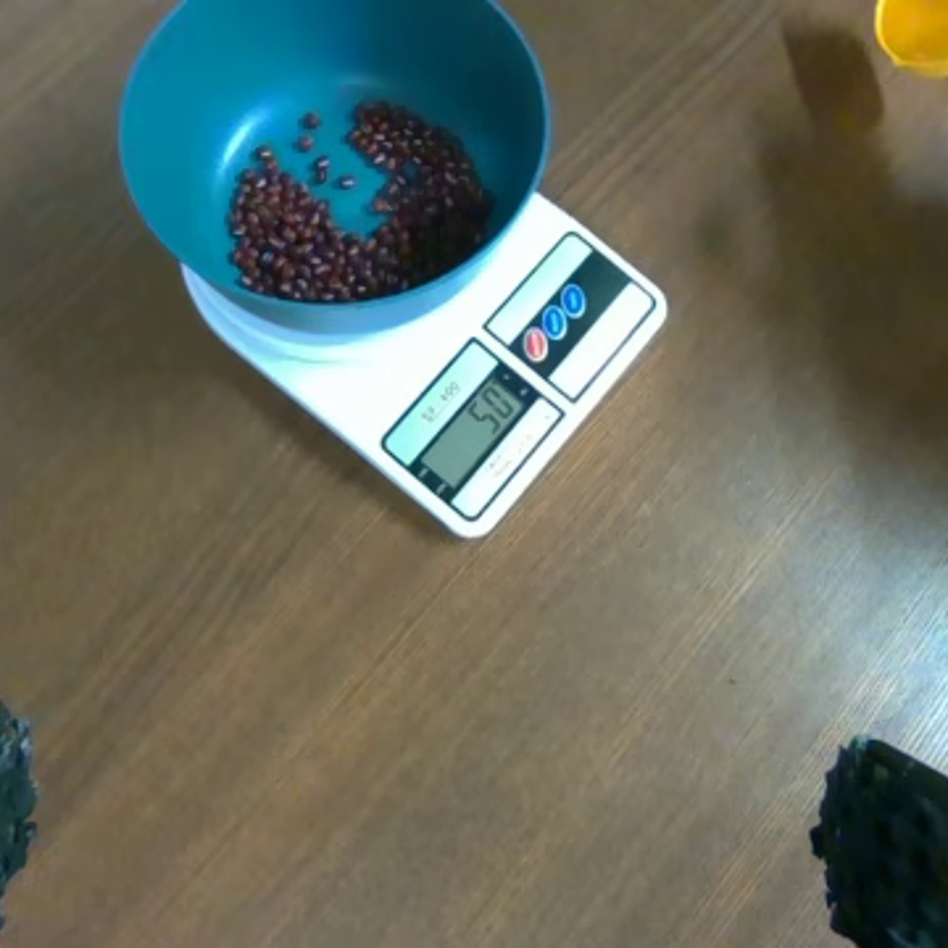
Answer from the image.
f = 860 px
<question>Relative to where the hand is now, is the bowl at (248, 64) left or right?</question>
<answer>I'm going with left.</answer>
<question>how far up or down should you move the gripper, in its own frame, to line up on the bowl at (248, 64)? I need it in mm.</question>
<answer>In the gripper's frame, the vertical correction needed to align with the bowl at (248, 64) is 70mm up.</answer>
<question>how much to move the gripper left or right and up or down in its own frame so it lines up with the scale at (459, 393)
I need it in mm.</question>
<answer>The gripper should go 8mm to the right and 66mm down.</answer>
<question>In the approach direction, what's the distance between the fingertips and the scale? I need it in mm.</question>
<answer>About 297mm, forward only.</answer>
